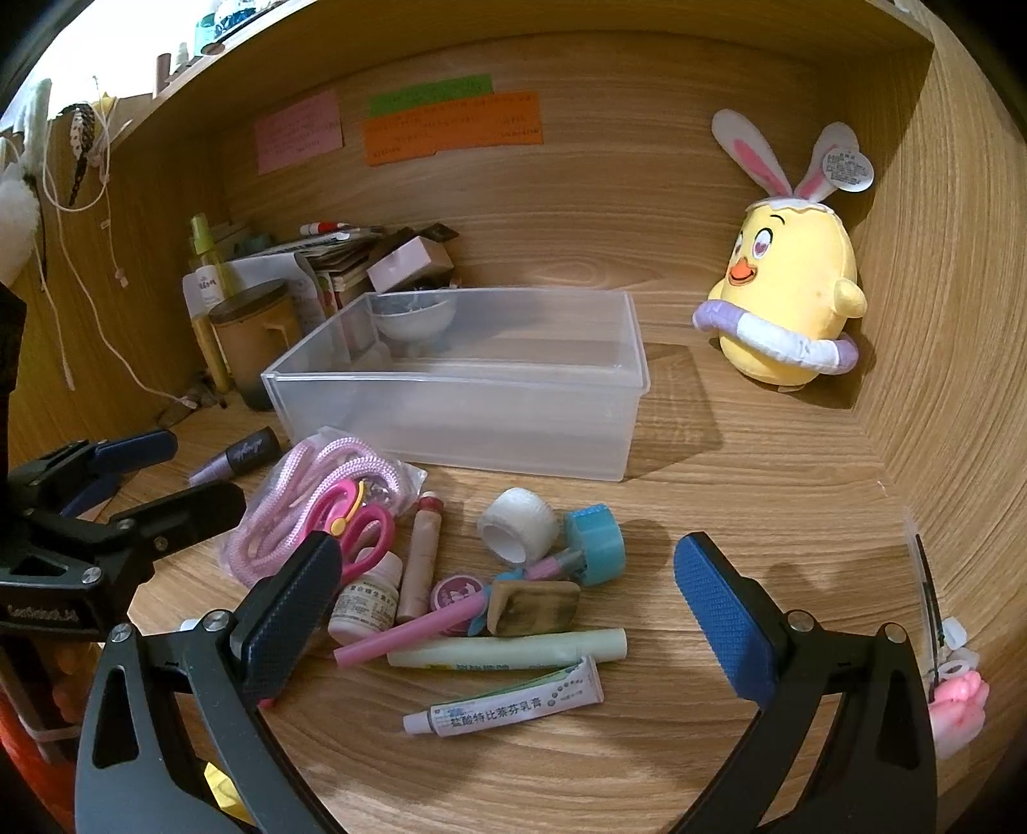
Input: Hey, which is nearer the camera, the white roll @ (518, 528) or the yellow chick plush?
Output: white roll
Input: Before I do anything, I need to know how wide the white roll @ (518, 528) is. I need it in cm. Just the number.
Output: 3.6
